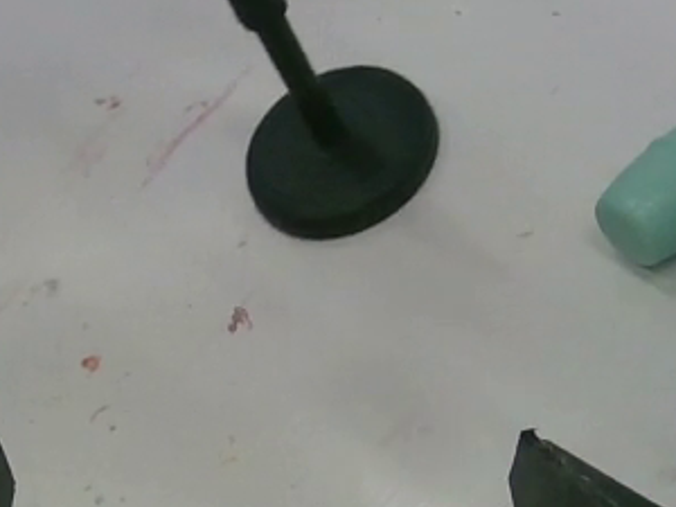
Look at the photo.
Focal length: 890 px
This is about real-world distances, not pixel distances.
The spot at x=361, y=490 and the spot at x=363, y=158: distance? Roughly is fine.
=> About 18 cm, straight-line.
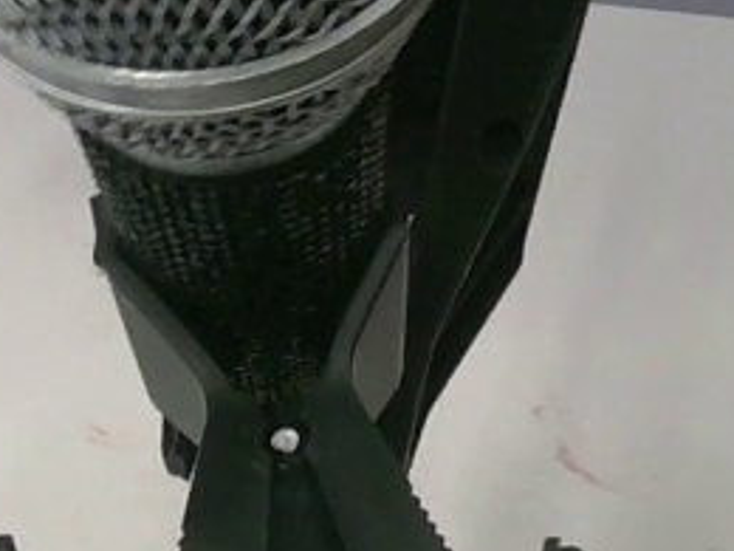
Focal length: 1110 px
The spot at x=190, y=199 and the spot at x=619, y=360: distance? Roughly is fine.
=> About 42 cm, straight-line.
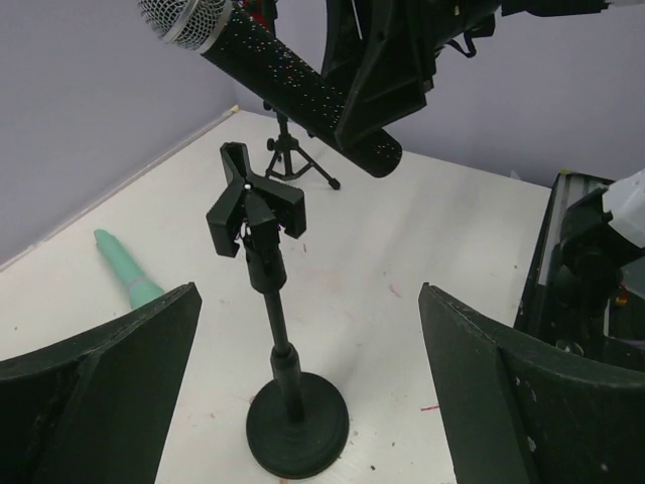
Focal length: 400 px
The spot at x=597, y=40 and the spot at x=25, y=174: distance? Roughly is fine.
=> About 90 cm, straight-line.
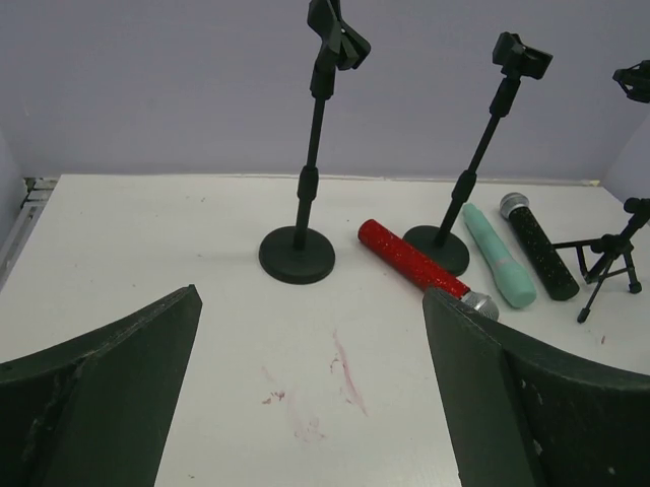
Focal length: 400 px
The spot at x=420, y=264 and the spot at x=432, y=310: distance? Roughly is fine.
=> About 43 cm, straight-line.
